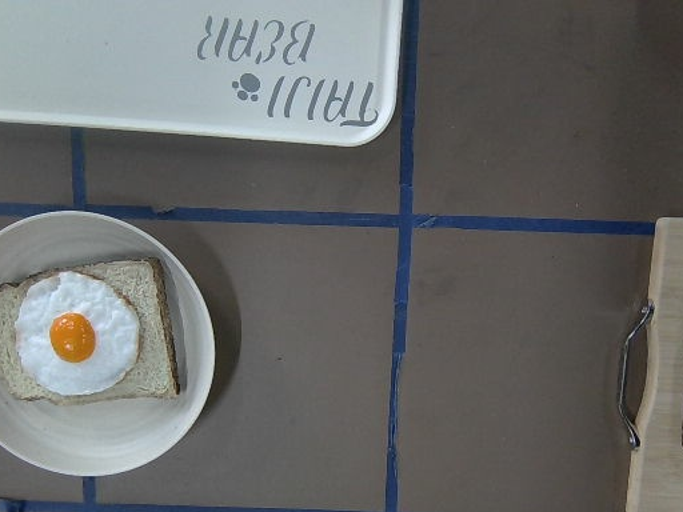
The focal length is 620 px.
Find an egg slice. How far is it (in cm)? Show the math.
Position in the image: (75, 326)
Opposite edges: (18, 317), (137, 354)
Size in pixels = sqrt((137 - 18)^2 + (354 - 317)^2) = 125 px
True size ≈ 9.2 cm
Depth = focal length * true size / size in pixels = 620 * 9.2 / 125 = 45.6 cm
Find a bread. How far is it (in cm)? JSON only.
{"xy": [135, 279], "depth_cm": 45.5}
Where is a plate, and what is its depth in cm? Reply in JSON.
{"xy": [111, 436], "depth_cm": 48.6}
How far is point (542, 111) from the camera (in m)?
0.454
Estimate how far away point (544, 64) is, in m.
0.449
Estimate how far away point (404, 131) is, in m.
0.457
